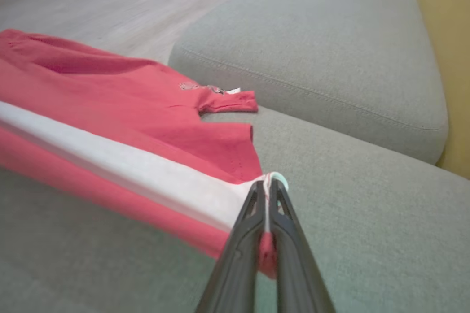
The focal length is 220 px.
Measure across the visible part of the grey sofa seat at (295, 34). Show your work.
Physical size ≈ 49.8 cm
Endpoints: (217, 7), (441, 84)
Apparent size = √((441 − 217)² + (84 − 7)²) = 237 px
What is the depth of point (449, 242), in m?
0.19
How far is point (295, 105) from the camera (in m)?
0.40
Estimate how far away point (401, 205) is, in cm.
21.2
